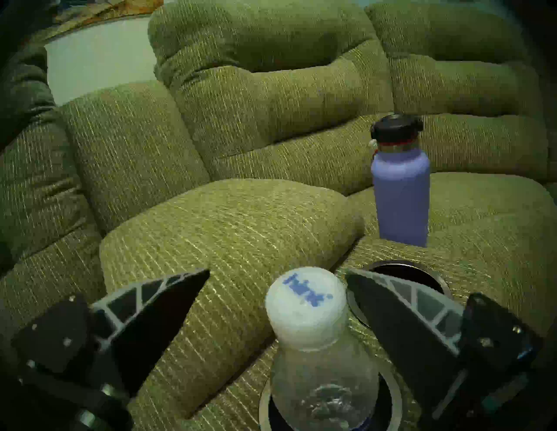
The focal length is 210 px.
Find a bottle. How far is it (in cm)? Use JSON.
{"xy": [399, 165], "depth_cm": 23.4}
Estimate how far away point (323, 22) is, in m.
0.547
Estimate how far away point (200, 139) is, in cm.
53.5
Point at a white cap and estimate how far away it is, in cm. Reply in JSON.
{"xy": [306, 307], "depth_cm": 8.0}
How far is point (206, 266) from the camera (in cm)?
18.5
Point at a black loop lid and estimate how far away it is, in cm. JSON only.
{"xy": [395, 128], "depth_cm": 21.5}
